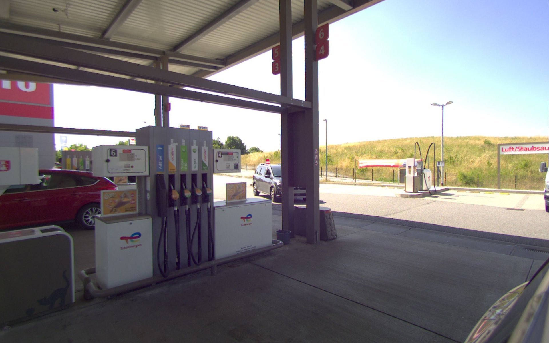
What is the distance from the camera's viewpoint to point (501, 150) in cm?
1512

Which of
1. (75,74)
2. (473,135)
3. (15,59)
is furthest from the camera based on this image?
(473,135)

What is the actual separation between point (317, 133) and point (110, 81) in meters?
3.64

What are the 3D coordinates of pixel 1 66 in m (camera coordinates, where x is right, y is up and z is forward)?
(-2.87, 1.05, 3.02)

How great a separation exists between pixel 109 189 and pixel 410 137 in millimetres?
68110

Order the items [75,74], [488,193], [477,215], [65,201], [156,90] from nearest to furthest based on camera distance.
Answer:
[75,74], [156,90], [65,201], [477,215], [488,193]

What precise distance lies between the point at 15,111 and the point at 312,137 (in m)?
27.4

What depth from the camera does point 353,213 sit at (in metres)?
9.07

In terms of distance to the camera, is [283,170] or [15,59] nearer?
[15,59]

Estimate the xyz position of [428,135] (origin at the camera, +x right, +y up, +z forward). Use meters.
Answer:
(34.72, 6.99, 62.65)

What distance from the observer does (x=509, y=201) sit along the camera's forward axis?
38.4 ft

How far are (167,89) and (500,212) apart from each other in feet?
35.0

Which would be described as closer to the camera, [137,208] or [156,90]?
[137,208]

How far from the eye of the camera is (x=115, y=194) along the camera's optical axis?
141 inches

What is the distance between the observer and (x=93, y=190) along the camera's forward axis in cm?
705

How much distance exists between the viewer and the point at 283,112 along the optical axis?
239 inches

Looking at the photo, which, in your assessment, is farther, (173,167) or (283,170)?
(283,170)

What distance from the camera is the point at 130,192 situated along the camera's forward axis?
3.71 m

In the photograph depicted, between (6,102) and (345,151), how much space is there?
4689 cm

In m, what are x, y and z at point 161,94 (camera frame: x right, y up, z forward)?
(-1.66, 1.08, 4.33)

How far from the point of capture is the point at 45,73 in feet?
10.7

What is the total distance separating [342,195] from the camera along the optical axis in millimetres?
14449

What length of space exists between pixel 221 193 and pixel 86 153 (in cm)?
827
